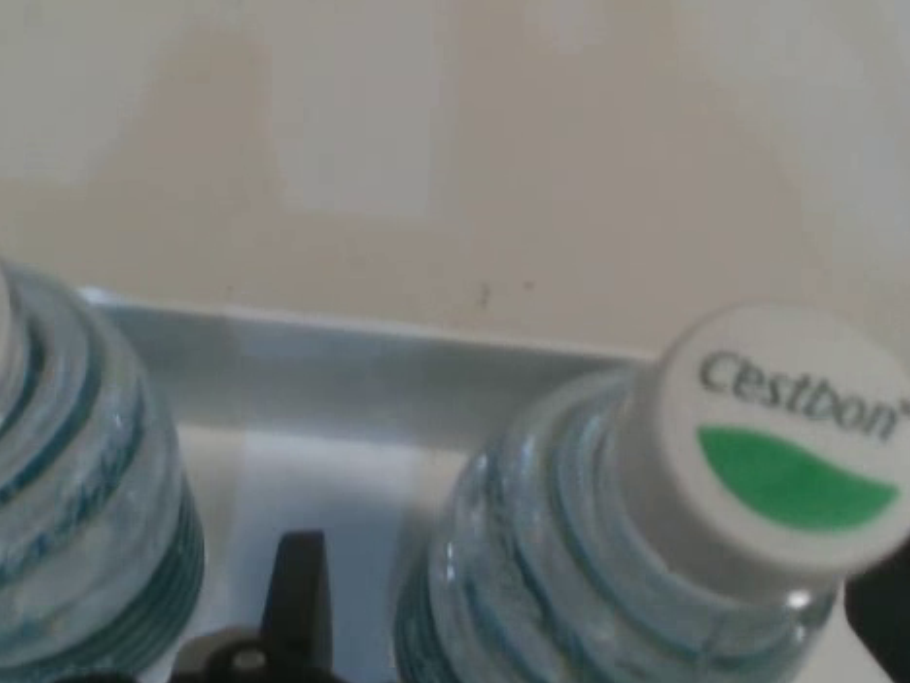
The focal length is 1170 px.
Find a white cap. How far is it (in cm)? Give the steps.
Position in the image: (774, 442)
Edge pixels: (645, 540), (899, 366)
Size in pixels = √((899 − 645)² + (540 − 366)²) = 308 px
Actual size ≈ 3.4 cm
Depth = focal length × actual size / size in pixels = 1170 × 3.4 / 308 = 12.9 cm
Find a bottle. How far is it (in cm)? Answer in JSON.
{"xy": [634, 561], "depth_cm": 14.4}
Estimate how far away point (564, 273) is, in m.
0.350
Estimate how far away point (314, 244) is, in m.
0.346
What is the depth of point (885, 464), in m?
0.127
